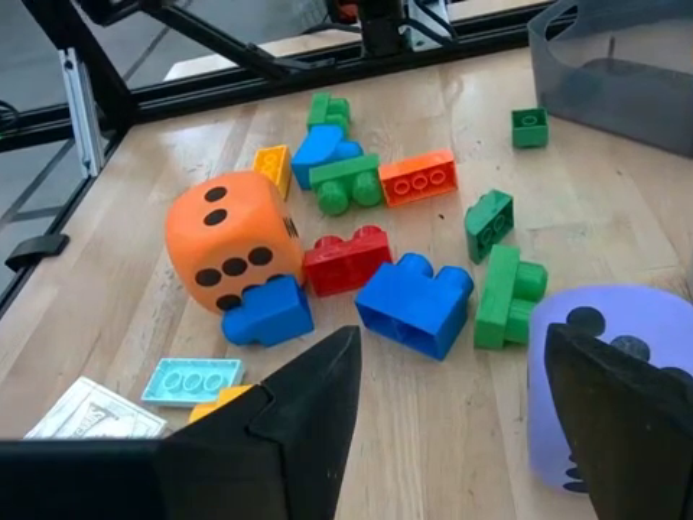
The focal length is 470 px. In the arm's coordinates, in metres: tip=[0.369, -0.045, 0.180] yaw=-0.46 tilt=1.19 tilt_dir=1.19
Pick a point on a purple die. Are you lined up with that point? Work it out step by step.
Purple die: pixel (674, 331)
Where the gripper would land if it went straight down: below the picture
Error right in the picture ≈ 0.092 m
Error up in the picture ≈ 0.061 m
Picture right, in the arm's axes = (cos(yaw), sin(yaw)) = (cos(-0.46), sin(-0.46)) = (0.896, -0.444)
Picture up, in the arm's axes = (-sin(yaw), cos(yaw)) = (0.444, 0.896)
Move = error right * picture right + error up * picture up = 0.092 * (0.896, -0.444) + 0.061 * (0.444, 0.896) = (0.110, 0.014) m
Target = tip + move = (0.369, -0.045) + (0.110, 0.014) = (0.479, -0.031) m
Length of the move = sqrt(0.110^2 + 0.014^2) = 0.111 m
Lined up (within 0.02 m)? 0.111 >= 0.02, so no
